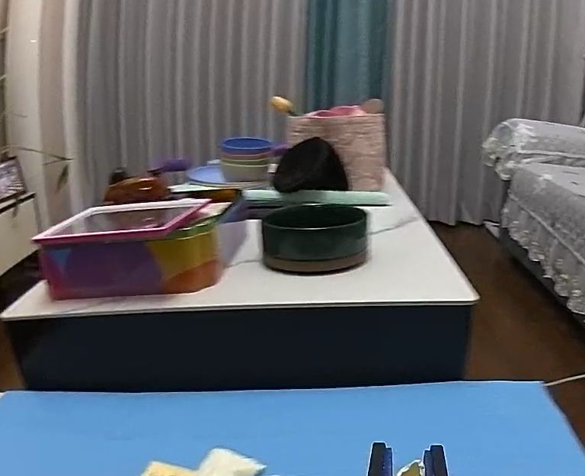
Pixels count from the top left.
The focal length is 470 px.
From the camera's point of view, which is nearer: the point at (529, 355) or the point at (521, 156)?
point at (529, 355)

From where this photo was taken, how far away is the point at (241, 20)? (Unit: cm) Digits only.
215.6

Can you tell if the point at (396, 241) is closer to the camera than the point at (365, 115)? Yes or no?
yes

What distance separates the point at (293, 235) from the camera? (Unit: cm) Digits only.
55.5

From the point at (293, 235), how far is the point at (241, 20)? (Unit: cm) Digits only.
195.3

